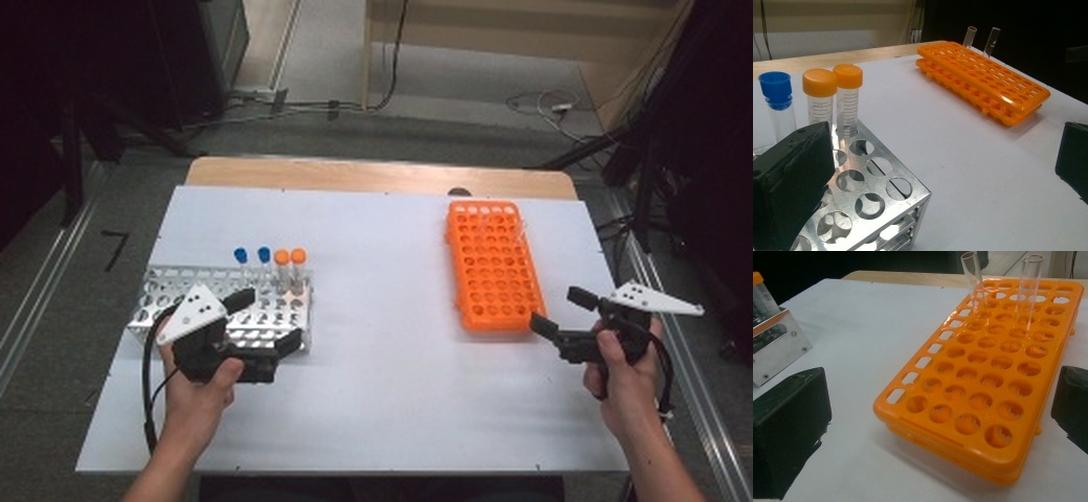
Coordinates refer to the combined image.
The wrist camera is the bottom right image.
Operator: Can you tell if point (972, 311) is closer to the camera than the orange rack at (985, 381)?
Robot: no
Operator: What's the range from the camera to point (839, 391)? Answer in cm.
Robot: 29 cm
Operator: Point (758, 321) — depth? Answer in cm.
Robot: 33 cm
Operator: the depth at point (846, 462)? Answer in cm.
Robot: 22 cm
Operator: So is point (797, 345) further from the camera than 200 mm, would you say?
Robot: yes
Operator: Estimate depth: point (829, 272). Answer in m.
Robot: 0.80 m
